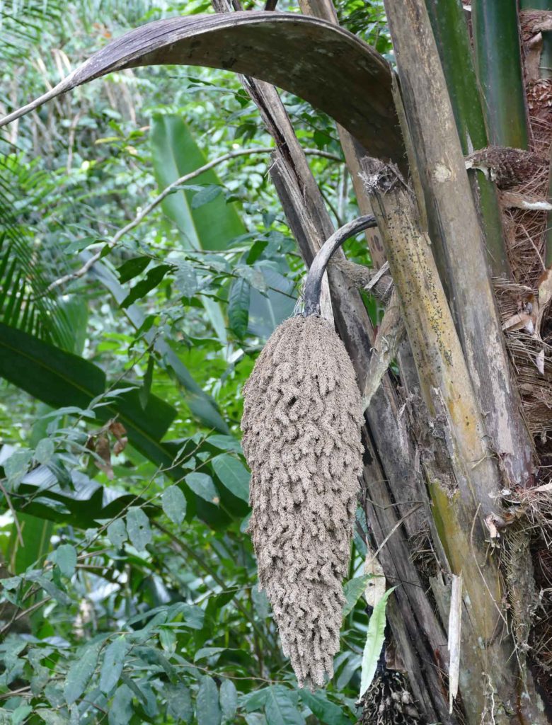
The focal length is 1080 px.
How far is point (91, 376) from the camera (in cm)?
225.9
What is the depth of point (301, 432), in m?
1.224
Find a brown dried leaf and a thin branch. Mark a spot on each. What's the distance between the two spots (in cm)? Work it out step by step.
Brown dried leaf: pixel (103, 455), depth ~ 208.9 cm
Thin branch: pixel (158, 202), depth ~ 225.8 cm
Offset in the image plane ~ 52.3 cm
Depth offset = 225.8 - 208.9 = 16.9 cm
Straight-line distance = sqrt(offset in the image plane**2 + depth offset**2) = sqrt(52.3**2 + 16.9**2) = 55.0 cm
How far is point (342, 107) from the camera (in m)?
1.367
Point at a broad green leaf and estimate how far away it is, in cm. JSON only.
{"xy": [179, 204], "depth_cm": 290.6}
